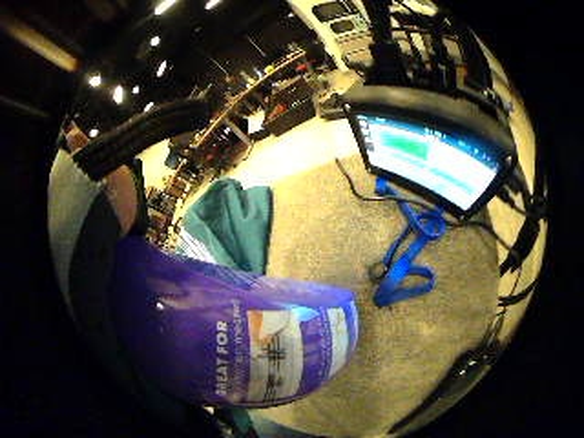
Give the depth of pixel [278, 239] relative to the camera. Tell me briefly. Depth: 18.3 centimetres.
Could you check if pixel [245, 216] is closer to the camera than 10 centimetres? no
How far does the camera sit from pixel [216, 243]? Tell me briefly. It's about 17.4 centimetres away.
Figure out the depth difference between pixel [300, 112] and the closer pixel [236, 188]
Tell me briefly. Close to 98.0 centimetres.
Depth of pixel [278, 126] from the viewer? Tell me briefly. It's 133.7 centimetres away.
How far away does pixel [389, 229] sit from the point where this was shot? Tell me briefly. 11.3 centimetres from the camera.
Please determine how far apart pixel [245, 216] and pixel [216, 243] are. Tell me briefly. I'd say 5.9 centimetres.
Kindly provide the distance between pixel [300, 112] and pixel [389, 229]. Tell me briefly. Looks like 151.2 centimetres.
